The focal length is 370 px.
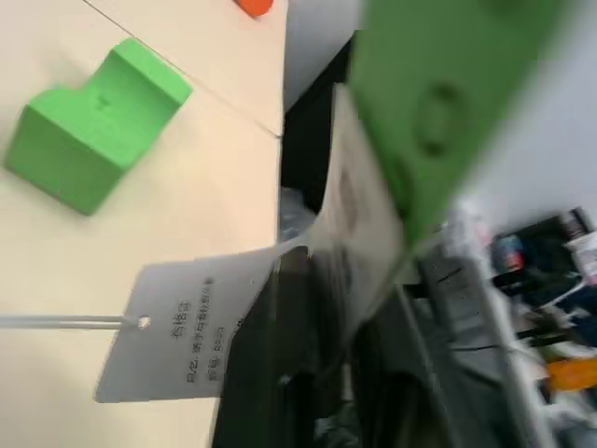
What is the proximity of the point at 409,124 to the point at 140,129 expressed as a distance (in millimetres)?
227

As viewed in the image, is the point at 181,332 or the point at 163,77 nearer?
the point at 181,332

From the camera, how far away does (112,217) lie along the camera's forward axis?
0.234m

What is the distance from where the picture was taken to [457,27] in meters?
0.045

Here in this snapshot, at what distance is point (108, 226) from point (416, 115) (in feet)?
0.732

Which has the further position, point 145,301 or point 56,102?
point 56,102

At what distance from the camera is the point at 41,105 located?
0.189 m

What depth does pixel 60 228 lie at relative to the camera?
0.209 m

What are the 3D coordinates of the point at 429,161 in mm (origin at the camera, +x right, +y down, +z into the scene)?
(18, -8, 48)

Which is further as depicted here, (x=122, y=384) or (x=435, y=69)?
(x=122, y=384)

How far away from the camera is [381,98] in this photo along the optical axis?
0.197 feet

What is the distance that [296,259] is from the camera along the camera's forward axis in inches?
3.31

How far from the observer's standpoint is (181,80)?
0.876 ft

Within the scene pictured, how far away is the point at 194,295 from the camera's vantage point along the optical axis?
0.357 feet

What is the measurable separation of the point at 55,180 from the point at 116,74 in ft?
0.259

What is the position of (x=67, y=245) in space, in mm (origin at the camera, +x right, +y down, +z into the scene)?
(-128, 12, 207)

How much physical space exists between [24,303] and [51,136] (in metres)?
0.087

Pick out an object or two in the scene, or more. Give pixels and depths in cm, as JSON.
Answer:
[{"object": "blurred green tag", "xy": [439, 94], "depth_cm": 4.6}]
